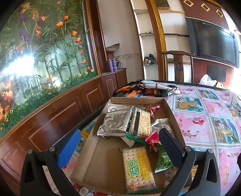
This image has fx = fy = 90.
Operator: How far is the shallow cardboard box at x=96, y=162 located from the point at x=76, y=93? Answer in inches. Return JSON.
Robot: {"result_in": 37.3}
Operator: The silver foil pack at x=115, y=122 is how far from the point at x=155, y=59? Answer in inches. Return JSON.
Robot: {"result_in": 56.1}
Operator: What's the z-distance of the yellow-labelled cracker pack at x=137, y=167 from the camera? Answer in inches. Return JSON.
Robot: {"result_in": 5.1}
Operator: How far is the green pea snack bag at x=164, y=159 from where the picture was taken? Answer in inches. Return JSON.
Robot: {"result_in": 4.7}
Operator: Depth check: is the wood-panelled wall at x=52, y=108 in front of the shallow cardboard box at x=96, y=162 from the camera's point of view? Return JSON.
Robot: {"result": false}
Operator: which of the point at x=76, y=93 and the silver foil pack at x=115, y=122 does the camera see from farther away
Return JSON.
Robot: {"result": "point at x=76, y=93"}
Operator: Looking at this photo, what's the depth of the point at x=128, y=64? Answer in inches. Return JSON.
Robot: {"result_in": 64.7}
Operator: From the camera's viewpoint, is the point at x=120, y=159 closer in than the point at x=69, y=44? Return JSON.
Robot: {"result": true}
